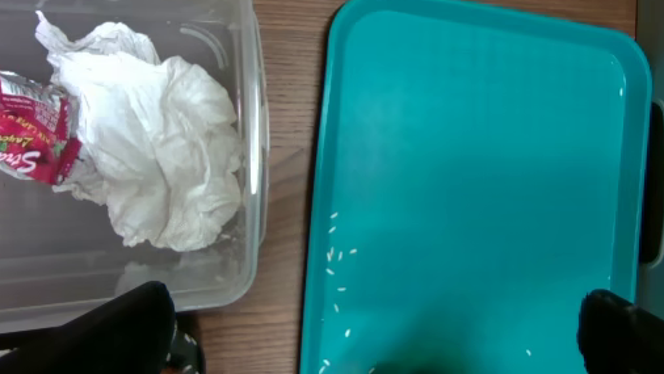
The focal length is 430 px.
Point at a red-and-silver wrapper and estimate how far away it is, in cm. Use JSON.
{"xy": [16, 133], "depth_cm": 25.1}
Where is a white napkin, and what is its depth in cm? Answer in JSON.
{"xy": [166, 154], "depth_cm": 27.5}
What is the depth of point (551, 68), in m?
0.389
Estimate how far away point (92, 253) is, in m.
0.291
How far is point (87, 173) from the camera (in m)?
0.271
